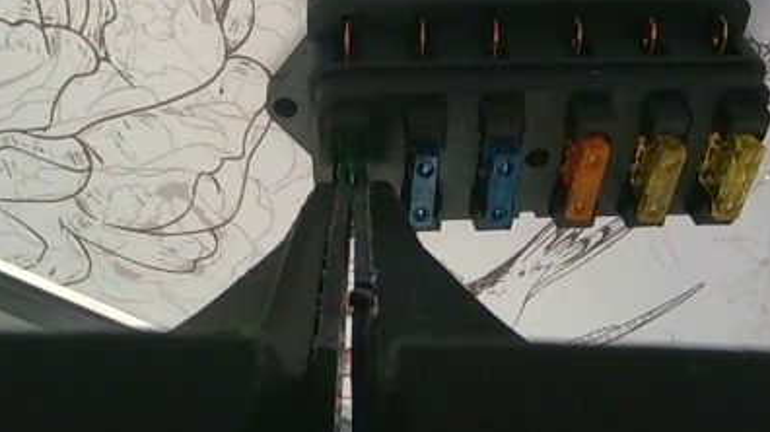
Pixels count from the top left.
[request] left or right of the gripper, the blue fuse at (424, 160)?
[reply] right
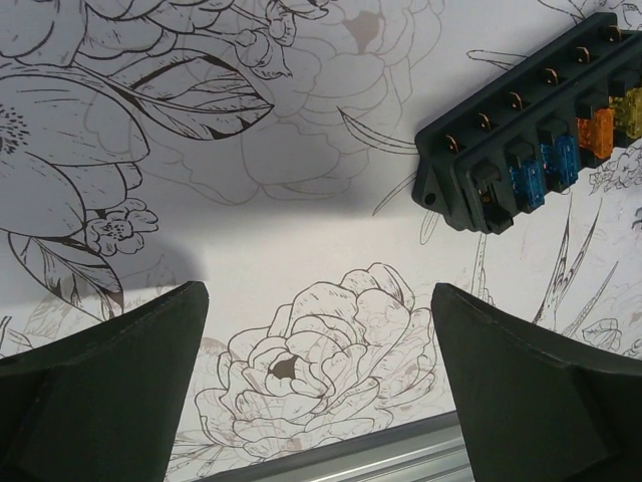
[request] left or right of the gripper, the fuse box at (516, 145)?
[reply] right
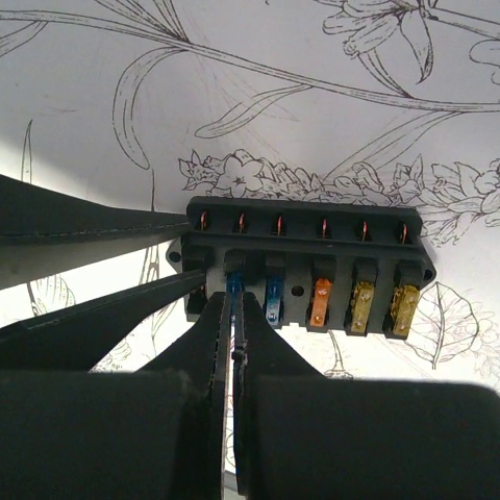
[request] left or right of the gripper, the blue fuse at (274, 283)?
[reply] right
